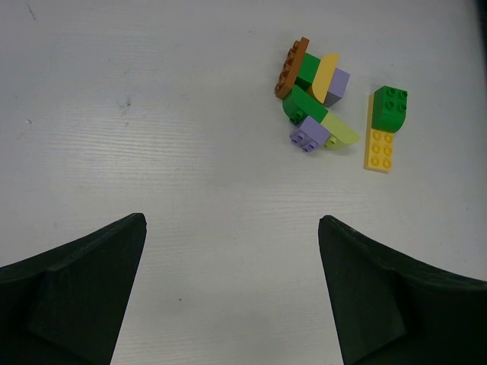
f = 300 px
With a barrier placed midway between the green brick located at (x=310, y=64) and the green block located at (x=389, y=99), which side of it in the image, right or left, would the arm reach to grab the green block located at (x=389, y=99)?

right

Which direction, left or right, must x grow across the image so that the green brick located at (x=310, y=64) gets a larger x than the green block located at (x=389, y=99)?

left

